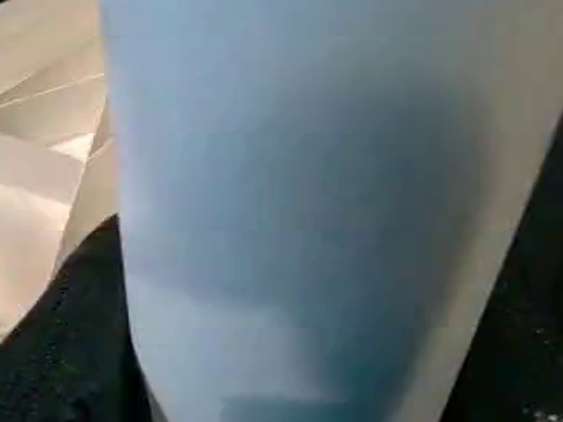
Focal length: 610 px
Prompt: How far away from the viewer does the spot at pixel (349,120) sit (mm)? Format: JSON
Response: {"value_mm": 48}

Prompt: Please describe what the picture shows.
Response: The picture shows a blurry close view of a large, smooth, pale bluish surface with soft shadows on it, flanked by dark areas and by creased, cream-coloured material at the upper left.

Prompt: So how far is pixel (542,202) from the spot at pixel (349,120) (mm)? Format: JSON
Response: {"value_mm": 398}

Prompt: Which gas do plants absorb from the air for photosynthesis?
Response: Carbon dioxide

Prompt: I'd like the distance from the camera to pixel (254,399). I need it in mm. Format: JSON
Response: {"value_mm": 65}

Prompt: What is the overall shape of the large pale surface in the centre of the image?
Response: Broad, narrowing towards the bottom

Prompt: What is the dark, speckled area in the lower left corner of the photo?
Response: It is a dark, nearly black surface with a speckled texture, and its exact identity is unclear.

